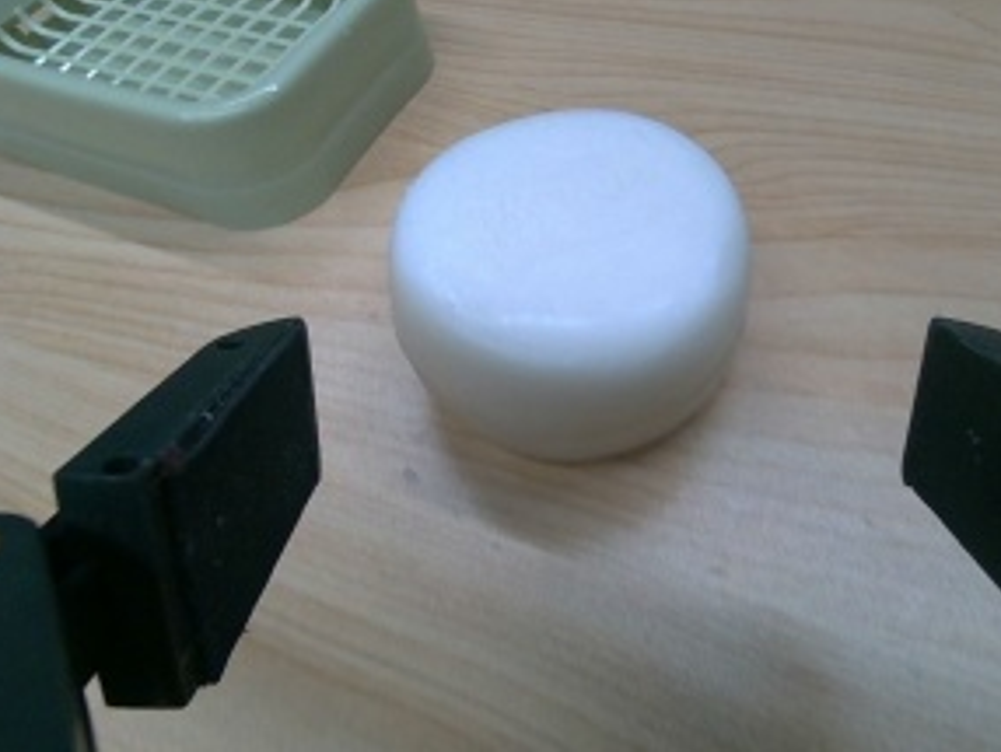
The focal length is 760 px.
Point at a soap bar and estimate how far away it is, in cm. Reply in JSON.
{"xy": [568, 278], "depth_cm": 12.5}
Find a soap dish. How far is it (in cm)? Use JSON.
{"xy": [176, 61], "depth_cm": 20.5}
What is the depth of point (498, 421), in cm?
12.9
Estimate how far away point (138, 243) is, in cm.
18.7
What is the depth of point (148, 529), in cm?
6.2
